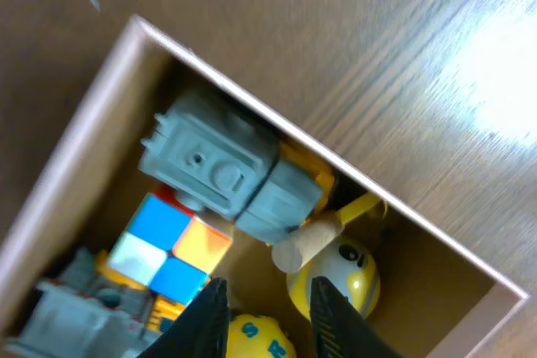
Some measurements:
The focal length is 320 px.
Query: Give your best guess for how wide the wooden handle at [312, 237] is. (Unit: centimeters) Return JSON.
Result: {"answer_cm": 1.4}
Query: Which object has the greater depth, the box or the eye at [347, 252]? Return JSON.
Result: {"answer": "eye"}
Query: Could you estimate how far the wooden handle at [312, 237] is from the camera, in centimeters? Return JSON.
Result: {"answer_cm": 14.9}
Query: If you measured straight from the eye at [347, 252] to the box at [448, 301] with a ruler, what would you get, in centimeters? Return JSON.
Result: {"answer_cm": 5.8}
